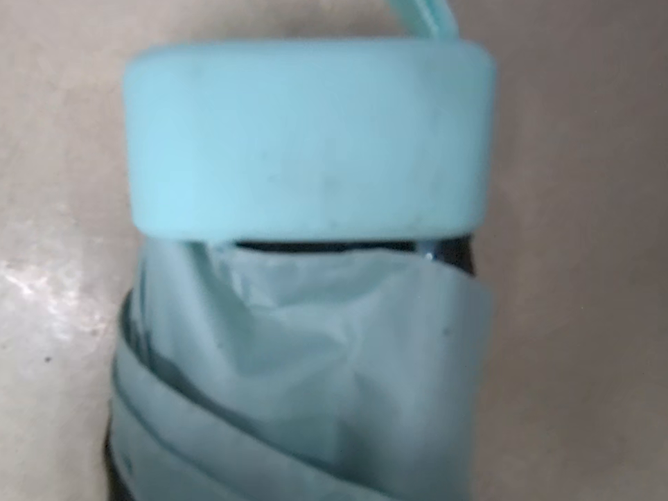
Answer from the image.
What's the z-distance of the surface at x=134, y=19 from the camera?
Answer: 8.3 cm
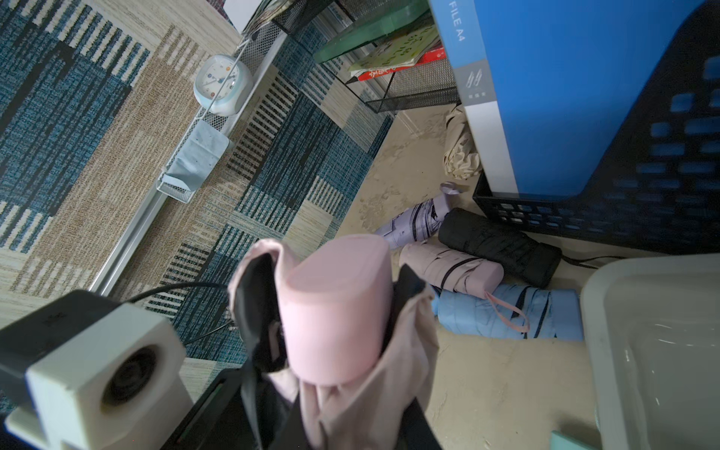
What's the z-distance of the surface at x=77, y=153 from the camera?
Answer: 44.2 cm
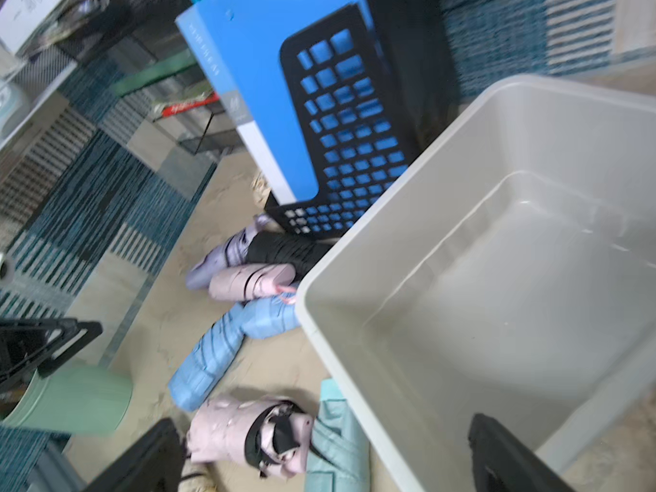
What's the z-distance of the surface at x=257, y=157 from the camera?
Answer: 47.4 cm
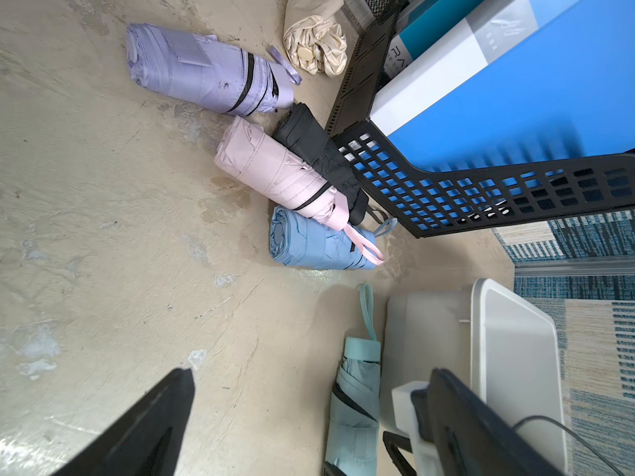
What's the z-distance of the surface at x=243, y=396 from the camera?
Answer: 26.9 cm
